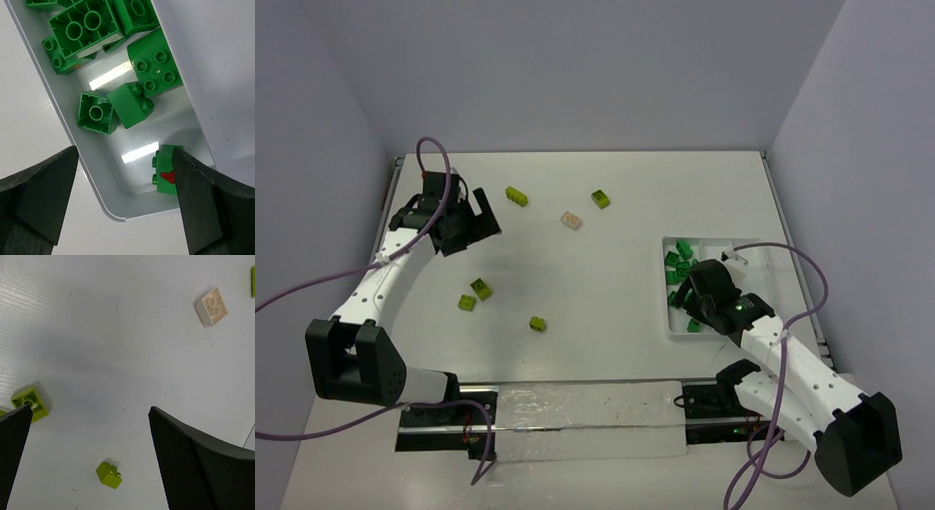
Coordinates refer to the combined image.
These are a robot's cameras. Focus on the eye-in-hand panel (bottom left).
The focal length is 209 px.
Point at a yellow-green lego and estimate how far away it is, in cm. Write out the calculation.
Location: (109, 475)
Edges: (97, 466), (120, 483)
Span in the image = sqrt((120 - 97)^2 + (483 - 466)^2) = 29 px
Actual span ≈ 4.4 cm
Distance = focal length * actual span / span in the image = 209 * 4.4 / 29 = 31.7 cm
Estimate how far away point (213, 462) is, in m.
0.068
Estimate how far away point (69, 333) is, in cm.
27.5
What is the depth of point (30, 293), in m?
0.248
